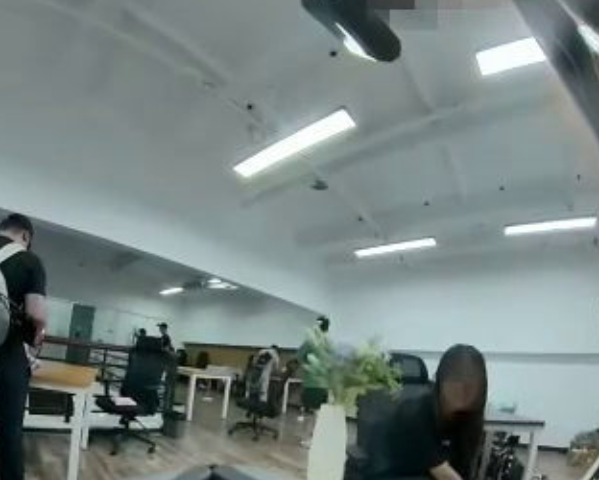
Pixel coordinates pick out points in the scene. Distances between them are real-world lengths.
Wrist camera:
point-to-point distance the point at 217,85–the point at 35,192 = 2.09 m
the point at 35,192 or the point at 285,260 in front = the point at 35,192
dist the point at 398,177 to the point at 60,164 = 3.93 m
